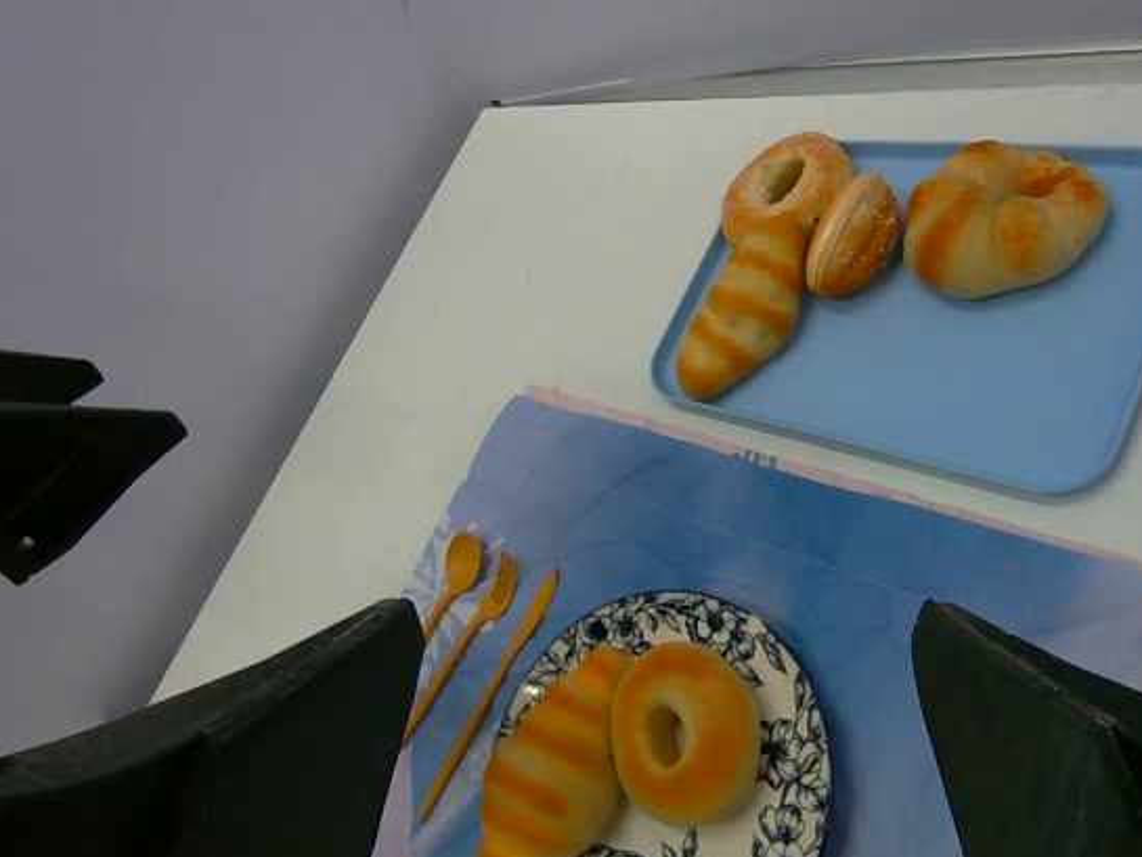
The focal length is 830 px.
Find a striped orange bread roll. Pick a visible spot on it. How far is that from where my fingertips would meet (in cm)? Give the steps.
Where the fingertips would meet: pixel (661, 615), depth: about 14.9 cm
Striped orange bread roll: pixel (550, 784), depth: about 43.3 cm
Ahead = object depth - fingertip depth = 43.3 - 14.9 = 28.4 cm
Right of the fingertips: about -5.8 cm
Down from the fingertips: about 12.9 cm
Straight-line distance = sqrt(ahead^2 + right^2 + down^2) = sqrt(28.4^2 + (-5.8)^2 + 12.9^2) = 31.7 cm
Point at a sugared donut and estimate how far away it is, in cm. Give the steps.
Pixel: (797, 177)
Opposite edges: (735, 241), (835, 142)
Apparent size = sqrt((835 - 735)^2 + (241 - 142)^2) = 141 px
True size: about 9.3 cm
Distance = focal length * true size / apparent size = 830 * 9.3 / 141 = 54.7 cm
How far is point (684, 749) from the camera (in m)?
0.42
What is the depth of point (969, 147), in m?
0.50
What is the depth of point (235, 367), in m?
0.77
